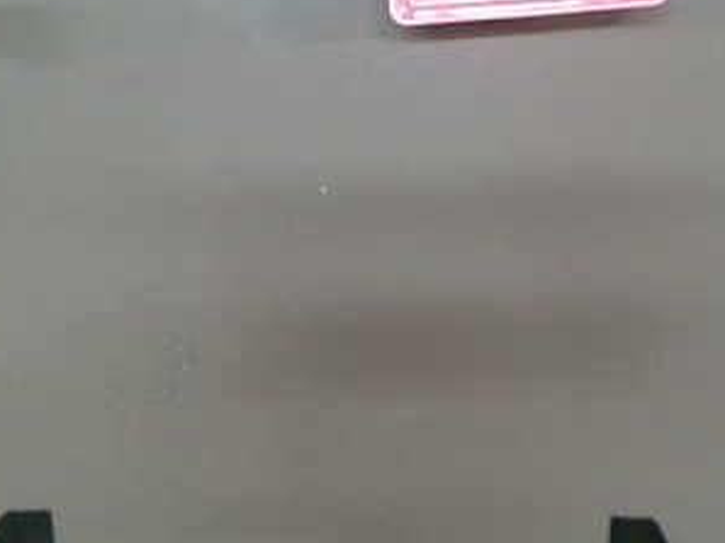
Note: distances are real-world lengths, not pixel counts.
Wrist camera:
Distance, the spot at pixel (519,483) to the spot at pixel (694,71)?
279 millimeters
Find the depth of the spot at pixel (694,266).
571 millimeters
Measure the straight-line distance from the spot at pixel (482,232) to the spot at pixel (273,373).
158 millimeters
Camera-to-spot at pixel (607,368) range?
590 millimeters
